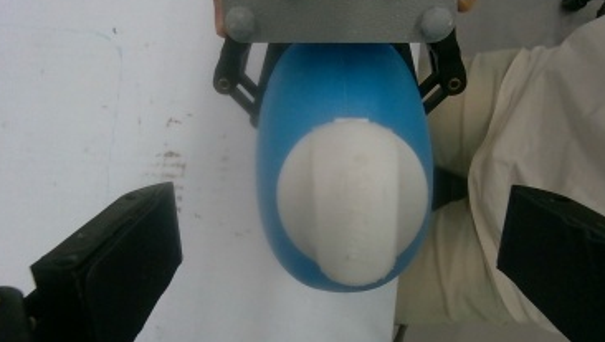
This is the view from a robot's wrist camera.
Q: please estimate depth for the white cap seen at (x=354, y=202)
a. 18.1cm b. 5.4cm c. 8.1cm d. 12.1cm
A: c
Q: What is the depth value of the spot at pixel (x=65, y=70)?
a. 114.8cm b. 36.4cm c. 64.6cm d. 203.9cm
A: b
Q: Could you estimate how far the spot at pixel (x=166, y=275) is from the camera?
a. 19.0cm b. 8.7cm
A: b
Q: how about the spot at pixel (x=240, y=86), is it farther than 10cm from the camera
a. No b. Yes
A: b
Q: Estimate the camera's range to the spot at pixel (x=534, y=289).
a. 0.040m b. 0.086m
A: b
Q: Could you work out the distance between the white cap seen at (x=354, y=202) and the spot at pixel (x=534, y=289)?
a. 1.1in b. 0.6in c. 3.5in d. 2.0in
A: d
